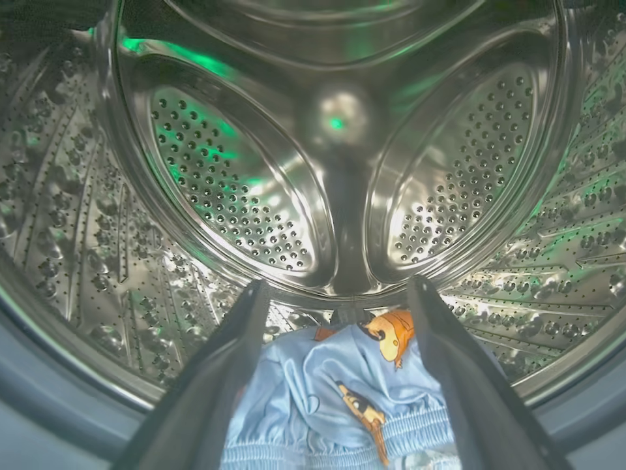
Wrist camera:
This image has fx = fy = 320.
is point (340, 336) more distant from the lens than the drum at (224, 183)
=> no
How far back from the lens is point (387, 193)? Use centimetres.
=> 39.5 centimetres
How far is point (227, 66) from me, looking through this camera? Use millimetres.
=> 350 millimetres
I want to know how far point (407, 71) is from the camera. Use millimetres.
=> 338 millimetres
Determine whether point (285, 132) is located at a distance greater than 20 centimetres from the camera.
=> yes
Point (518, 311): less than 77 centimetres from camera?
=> yes
